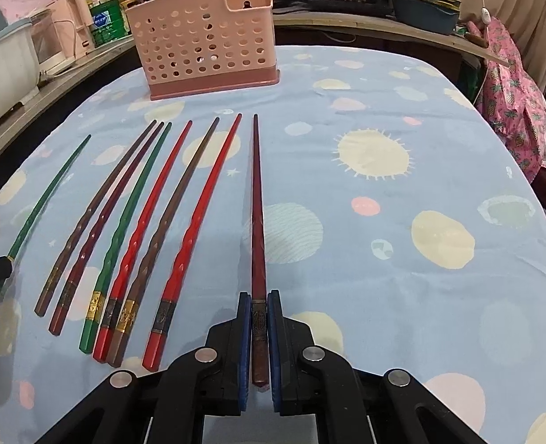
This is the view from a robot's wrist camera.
The range from the camera to the point at 81,322 is 5.3 inches.
The point at 341,209 and the point at 81,322 are 7.2 inches apart.
The camera depth at the point at 337,236 is 6.3 inches.
Comparing how far the point at 181,157 and the point at 341,209 are from the camera, the nearer is the point at 341,209.
The distance between the lens and the point at 291,232 is 6.5 inches.
